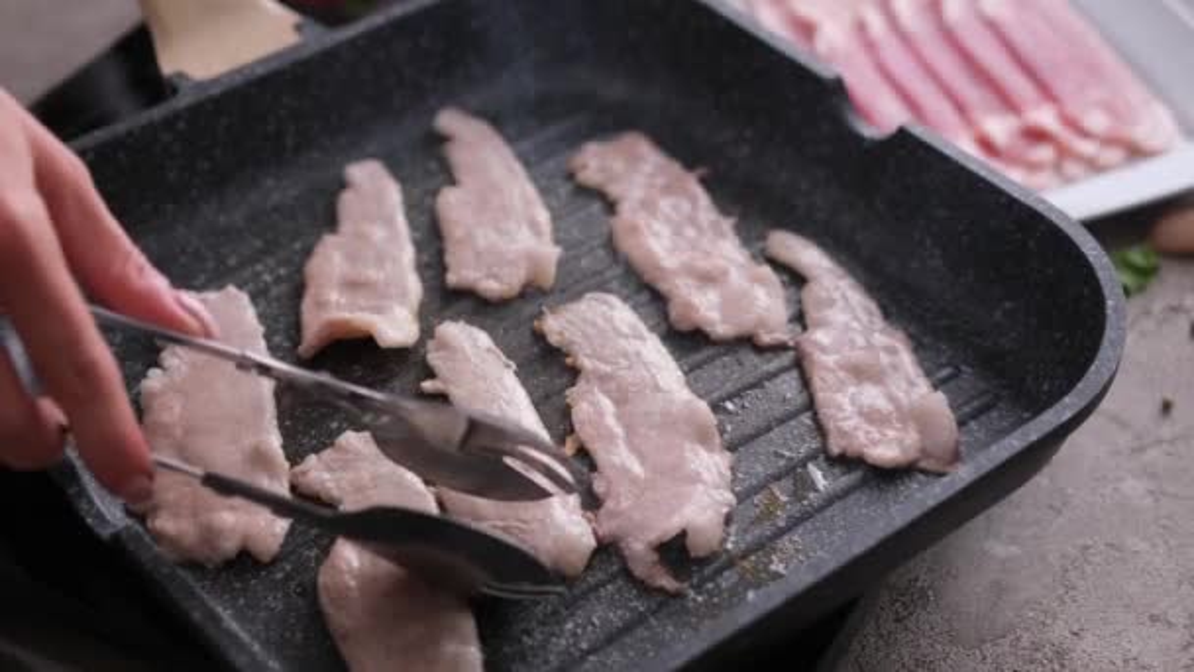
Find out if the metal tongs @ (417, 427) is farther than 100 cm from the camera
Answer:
no
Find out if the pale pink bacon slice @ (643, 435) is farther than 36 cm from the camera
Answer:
yes
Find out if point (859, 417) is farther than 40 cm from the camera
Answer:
yes
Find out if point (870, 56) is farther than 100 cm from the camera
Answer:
no
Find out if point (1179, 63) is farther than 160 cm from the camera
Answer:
no
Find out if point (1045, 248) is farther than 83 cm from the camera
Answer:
no
